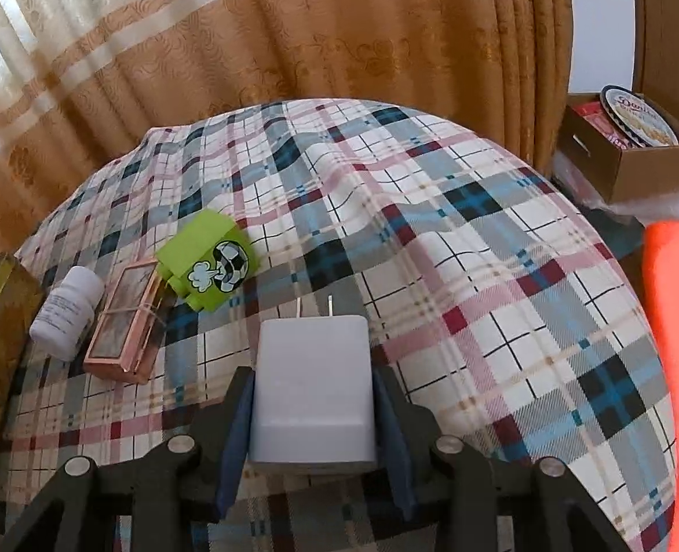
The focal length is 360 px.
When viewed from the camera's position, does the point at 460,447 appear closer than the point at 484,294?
Yes

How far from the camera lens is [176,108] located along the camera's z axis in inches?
17.71

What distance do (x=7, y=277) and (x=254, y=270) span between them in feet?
0.70

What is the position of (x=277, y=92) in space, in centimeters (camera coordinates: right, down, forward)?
(-9.1, -28.3, 49.1)

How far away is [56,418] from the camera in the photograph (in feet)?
0.49

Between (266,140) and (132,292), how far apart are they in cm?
15.6

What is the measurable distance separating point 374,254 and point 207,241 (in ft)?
0.26

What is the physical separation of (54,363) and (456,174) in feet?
0.91

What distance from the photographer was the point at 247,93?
0.44m

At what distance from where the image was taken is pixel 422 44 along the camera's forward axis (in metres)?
0.54

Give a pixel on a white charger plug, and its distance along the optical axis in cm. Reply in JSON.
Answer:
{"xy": [311, 349], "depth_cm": 11.4}

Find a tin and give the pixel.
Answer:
[640,119]

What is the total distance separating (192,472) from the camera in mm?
67

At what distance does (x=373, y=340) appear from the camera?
5.38 inches

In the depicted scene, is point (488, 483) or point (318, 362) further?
point (318, 362)

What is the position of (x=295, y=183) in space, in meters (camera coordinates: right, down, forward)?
(-0.027, -0.059, 0.219)

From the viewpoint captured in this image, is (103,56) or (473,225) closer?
(473,225)

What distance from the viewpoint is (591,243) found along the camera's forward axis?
0.427ft

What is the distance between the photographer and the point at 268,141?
259mm
